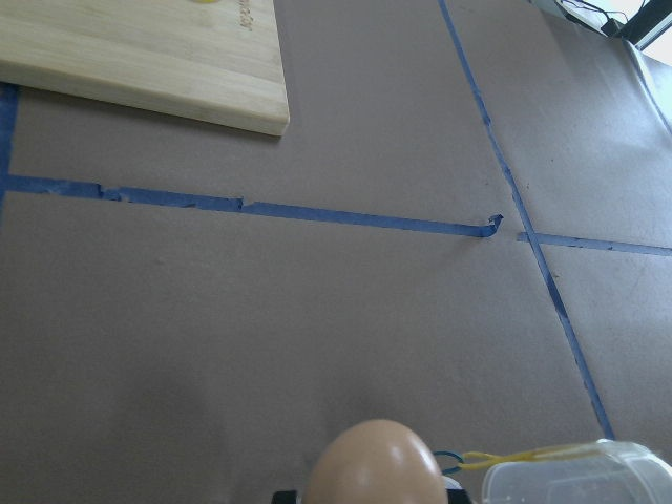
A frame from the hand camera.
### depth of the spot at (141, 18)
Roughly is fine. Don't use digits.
thirty-three centimetres

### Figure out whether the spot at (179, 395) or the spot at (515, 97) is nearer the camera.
the spot at (179, 395)

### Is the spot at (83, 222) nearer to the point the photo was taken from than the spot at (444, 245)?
yes

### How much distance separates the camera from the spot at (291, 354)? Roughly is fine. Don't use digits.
twenty-eight centimetres

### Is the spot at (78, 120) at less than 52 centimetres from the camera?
yes

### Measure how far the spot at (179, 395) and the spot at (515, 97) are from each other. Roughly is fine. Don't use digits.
forty-eight centimetres

